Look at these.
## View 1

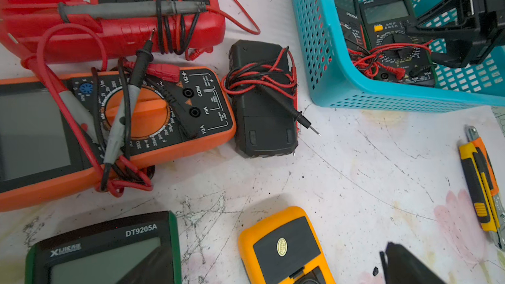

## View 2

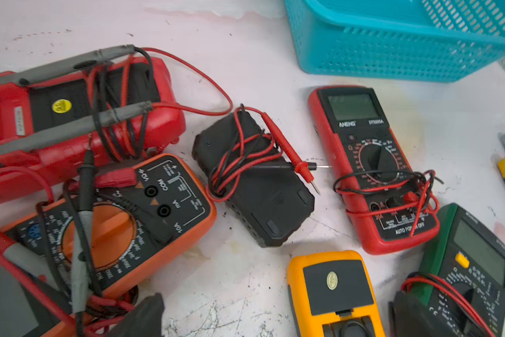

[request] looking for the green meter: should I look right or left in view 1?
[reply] left
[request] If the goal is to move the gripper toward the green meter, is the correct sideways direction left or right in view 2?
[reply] right
